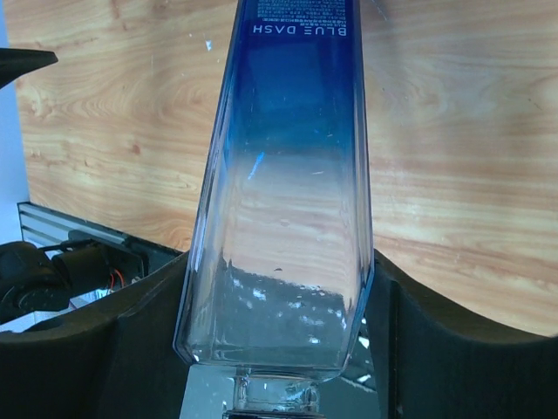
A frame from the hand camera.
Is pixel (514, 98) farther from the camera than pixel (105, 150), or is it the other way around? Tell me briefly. Pixel (105, 150), I'd say.
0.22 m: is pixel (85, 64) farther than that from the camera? Yes.
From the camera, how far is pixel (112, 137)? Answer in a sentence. It's roughly 0.500 m from the lens.
